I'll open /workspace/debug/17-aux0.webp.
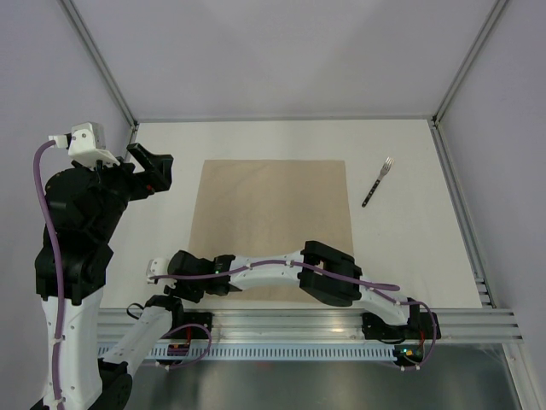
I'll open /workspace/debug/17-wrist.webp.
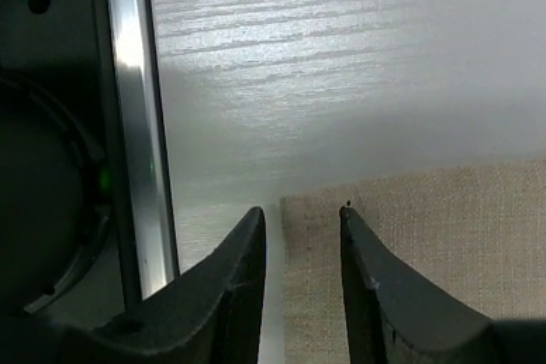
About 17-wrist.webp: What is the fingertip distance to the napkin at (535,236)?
2.8 inches
